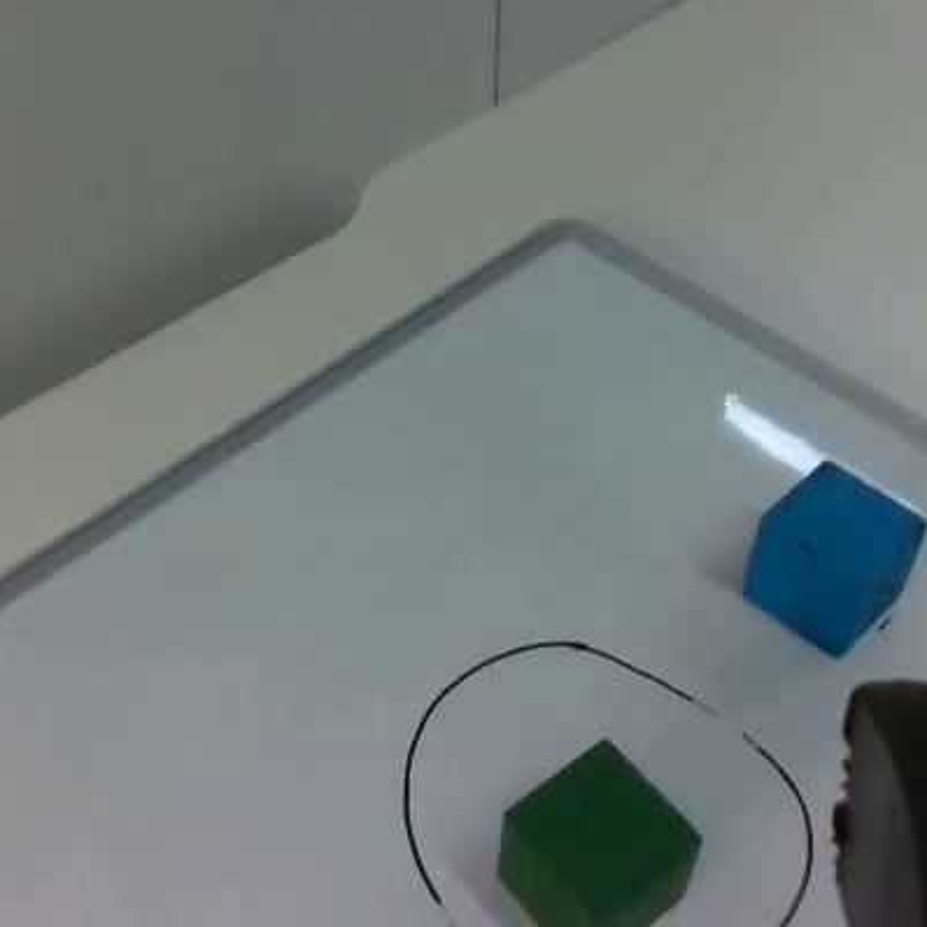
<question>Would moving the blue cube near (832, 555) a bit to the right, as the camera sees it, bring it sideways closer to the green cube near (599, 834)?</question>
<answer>No.</answer>
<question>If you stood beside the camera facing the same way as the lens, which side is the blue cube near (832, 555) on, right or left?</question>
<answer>Right.</answer>
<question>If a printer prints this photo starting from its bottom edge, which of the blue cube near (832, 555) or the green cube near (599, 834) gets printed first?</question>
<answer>The green cube.</answer>
